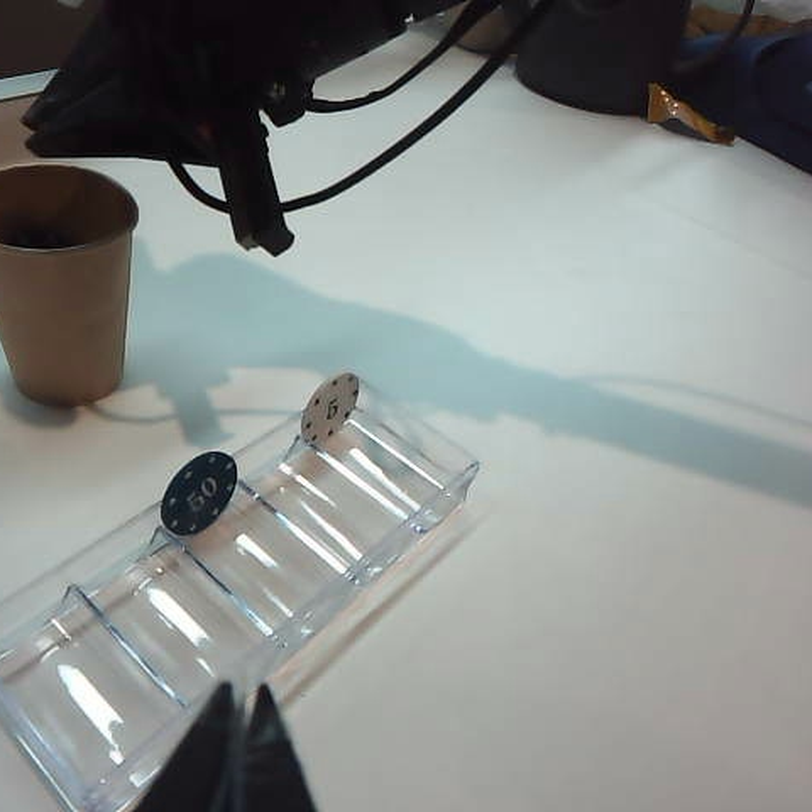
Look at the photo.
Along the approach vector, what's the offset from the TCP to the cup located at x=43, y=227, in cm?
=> roughly 28.8 cm
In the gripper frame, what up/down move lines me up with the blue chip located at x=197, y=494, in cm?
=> down by 10.0 cm
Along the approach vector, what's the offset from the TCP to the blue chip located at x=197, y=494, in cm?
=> roughly 18.6 cm
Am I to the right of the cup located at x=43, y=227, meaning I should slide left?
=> yes
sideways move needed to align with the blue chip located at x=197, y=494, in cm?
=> left by 4.0 cm
